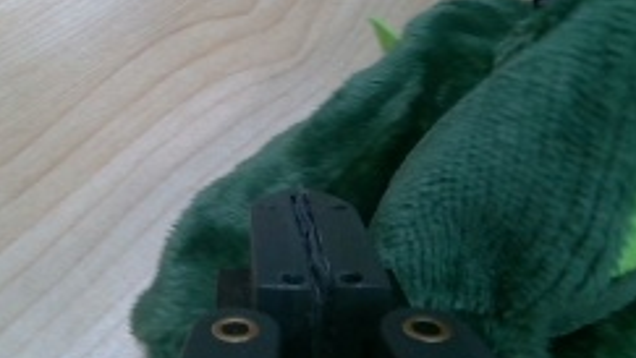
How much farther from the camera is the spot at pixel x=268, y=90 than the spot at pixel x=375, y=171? Around 7.3 cm
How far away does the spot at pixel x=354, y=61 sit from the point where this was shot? Around 21.4 cm
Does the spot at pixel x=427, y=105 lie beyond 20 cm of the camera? No
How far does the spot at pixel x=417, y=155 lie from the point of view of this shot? Around 10.3 cm
